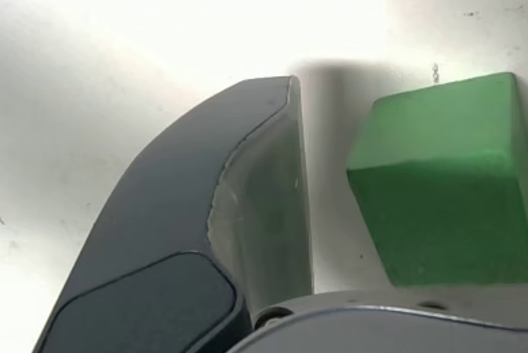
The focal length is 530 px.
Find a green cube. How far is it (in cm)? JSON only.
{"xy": [441, 172], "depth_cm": 11.9}
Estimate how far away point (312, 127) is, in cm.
17.7
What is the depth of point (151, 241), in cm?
7.8
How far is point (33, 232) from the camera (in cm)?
26.4
